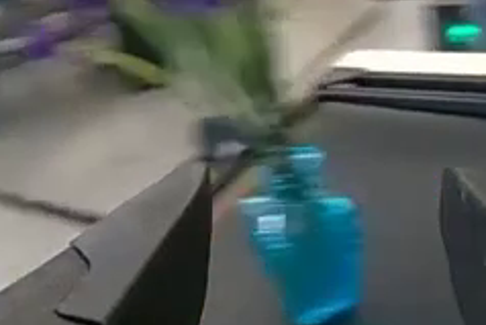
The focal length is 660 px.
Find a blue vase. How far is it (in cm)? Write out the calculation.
Pixel: (303, 219)
Edge pixels: (262, 258), (356, 212)
Span in the image = sqrt((356 - 262)**2 + (258 - 212)**2) = 105 px
Real span ~ 7.7 cm
Depth = focal length * real span / span in the image = 660 * 7.7 / 105 = 48.4 cm
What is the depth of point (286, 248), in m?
0.483
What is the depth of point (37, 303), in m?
0.062
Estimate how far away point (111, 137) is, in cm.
351.6
